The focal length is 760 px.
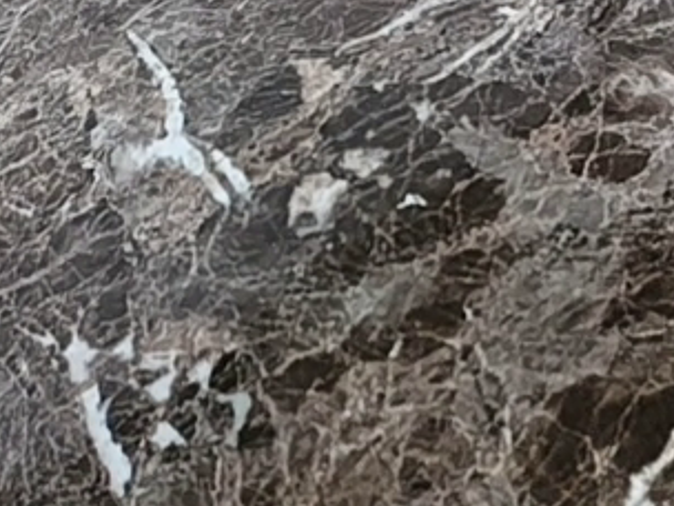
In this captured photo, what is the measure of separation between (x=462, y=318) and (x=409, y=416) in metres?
0.024

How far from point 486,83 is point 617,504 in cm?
10.5

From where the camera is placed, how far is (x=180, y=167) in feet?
0.616

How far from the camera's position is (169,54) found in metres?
0.205

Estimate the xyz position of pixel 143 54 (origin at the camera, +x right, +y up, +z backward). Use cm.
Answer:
(-5.5, 5.6, -20.7)

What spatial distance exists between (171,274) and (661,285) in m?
0.111

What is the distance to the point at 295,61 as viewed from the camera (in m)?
0.197

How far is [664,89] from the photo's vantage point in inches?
6.96

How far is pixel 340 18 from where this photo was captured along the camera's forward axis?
20.1cm

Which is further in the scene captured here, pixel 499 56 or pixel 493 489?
pixel 499 56

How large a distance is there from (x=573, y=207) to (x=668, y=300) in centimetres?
3.0

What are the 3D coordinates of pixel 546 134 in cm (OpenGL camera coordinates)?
(5.0, 2.9, -17.6)

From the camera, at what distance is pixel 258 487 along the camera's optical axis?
0.152 m

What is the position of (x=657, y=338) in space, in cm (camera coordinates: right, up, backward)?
(6.8, -1.8, -15.2)

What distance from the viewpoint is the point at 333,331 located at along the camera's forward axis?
0.537ft

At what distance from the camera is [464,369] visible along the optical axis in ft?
0.510

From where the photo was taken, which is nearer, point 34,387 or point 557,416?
point 557,416

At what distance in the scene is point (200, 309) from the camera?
0.171 metres

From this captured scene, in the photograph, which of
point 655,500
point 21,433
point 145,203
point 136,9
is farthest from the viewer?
point 136,9

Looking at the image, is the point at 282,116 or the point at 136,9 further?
the point at 136,9

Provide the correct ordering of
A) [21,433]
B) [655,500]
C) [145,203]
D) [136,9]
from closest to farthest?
[655,500]
[21,433]
[145,203]
[136,9]

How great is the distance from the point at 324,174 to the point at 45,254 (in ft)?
0.241

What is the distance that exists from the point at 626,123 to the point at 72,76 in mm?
152
